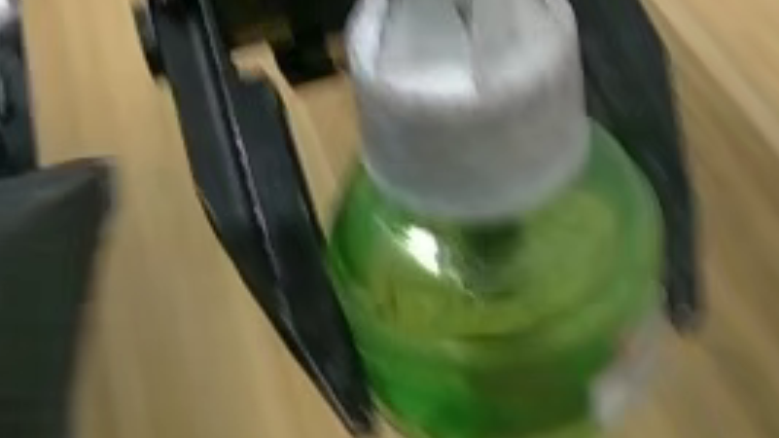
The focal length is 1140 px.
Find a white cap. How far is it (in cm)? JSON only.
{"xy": [462, 39], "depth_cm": 12.1}
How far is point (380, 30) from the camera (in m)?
0.13
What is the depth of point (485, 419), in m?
0.15
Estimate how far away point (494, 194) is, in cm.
13.4
